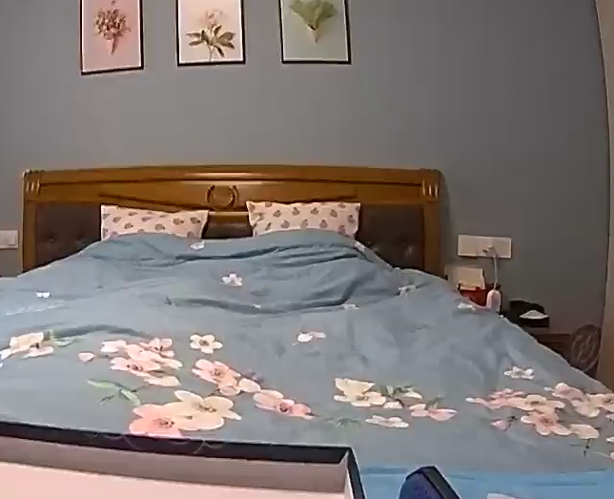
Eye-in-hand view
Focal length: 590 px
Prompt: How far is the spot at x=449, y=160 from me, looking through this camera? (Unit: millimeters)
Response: 2480 mm

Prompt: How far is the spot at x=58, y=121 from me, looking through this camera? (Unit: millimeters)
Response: 2453 mm

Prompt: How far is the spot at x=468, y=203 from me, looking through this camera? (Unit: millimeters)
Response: 2491 mm

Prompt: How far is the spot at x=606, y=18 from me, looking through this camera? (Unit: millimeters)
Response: 2357 mm

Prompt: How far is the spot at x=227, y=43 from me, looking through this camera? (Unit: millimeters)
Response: 2438 mm

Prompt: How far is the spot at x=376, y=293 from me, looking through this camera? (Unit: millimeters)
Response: 1895 mm

